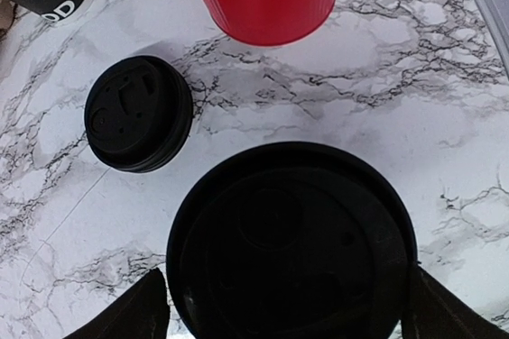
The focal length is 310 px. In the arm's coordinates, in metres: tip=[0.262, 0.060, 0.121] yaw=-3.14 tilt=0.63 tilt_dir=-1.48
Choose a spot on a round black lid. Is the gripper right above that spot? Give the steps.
Round black lid: at (291, 255)
Spot straight below the gripper: (284, 289)
Offset right in the picture ≈ 0.003 m
Offset up in the picture ≈ 0.013 m
Picture right, in the arm's axes = (cos(yaw), sin(yaw)) = (cos(-3.14), sin(-3.14)) = (-1.000, -0.002)
Picture up, in the arm's axes = (-sin(yaw), cos(yaw)) = (0.002, -1.000)
Move = offset right * picture right + offset up * picture up = 0.003 * (-1.000, -0.002) + 0.013 * (0.002, -1.000) = (-0.003, -0.013) m
Target = tip + move = (0.262, 0.060) + (-0.003, -0.013) = (0.259, 0.047) m
Distance to move = sqrt((-0.003)^2 + (-0.013)^2) = 0.013 m
Lined up (within 0.02 m)? 0.013 < 0.02, so yes
